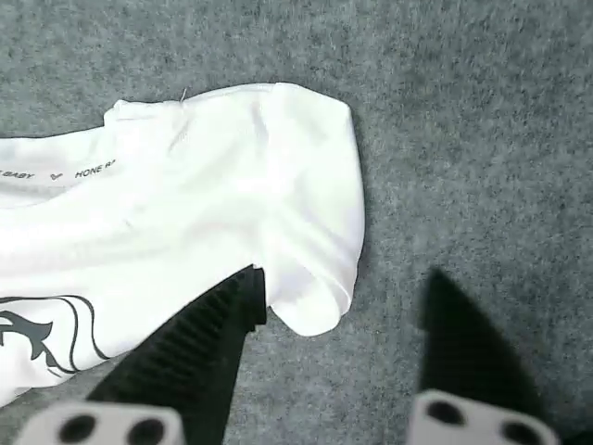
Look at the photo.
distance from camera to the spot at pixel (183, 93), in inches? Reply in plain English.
The spot at pixel (183, 93) sits 7.8 in from the camera.
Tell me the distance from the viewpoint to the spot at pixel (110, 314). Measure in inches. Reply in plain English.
From the viewpoint of this photo, the spot at pixel (110, 314) is 7.9 in away.
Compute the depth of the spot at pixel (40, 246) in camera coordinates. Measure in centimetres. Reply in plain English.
The spot at pixel (40, 246) appears at a camera distance of 20.4 cm.
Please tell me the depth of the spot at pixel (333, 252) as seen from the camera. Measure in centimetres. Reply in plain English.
The camera is separated from the spot at pixel (333, 252) by 18.5 cm.
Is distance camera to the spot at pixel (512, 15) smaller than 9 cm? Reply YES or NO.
NO
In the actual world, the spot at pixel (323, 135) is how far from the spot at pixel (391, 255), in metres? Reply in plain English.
The estimated distance from the spot at pixel (391, 255) to the spot at pixel (323, 135) is 0.072 m.
